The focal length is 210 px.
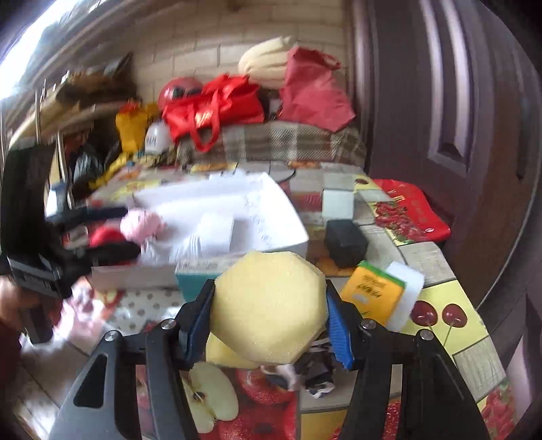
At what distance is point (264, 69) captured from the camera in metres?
0.634

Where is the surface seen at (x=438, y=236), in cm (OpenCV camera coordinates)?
(47.7, 1.9, 44.5)

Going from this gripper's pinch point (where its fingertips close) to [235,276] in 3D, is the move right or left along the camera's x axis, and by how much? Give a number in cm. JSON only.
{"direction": "left", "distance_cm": 1.9}

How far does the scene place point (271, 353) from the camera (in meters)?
0.086

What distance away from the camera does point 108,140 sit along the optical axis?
0.833 meters

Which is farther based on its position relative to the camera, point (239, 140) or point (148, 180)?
point (239, 140)

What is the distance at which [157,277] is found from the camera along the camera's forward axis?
211 millimetres

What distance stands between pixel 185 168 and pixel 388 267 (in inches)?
25.70

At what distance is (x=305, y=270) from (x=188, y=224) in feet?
0.911

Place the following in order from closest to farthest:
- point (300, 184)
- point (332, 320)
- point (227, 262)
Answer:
1. point (332, 320)
2. point (227, 262)
3. point (300, 184)

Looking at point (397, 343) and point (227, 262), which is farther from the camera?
point (227, 262)

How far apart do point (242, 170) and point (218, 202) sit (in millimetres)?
224

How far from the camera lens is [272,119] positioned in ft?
2.547

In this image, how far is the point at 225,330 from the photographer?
0.093 meters

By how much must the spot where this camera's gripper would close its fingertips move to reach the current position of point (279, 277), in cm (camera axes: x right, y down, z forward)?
(0.5, -1.2, -2.1)

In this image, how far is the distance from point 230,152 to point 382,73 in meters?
0.651

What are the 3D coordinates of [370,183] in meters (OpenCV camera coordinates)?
(0.262, -0.120, 0.483)

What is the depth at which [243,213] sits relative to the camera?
366 millimetres

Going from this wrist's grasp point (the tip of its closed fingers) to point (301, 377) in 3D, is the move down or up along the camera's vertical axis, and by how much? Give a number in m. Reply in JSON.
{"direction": "down", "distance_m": 0.066}

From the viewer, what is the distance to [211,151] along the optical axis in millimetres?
743

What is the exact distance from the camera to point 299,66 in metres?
0.549

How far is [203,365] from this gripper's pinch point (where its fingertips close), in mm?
100

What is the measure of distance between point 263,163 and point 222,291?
58.7cm

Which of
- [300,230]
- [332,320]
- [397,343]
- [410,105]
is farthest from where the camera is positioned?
[410,105]

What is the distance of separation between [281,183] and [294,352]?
17.39 inches

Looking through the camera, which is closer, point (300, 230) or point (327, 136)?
point (300, 230)

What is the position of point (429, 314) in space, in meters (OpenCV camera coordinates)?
(0.180, 0.094, 0.167)
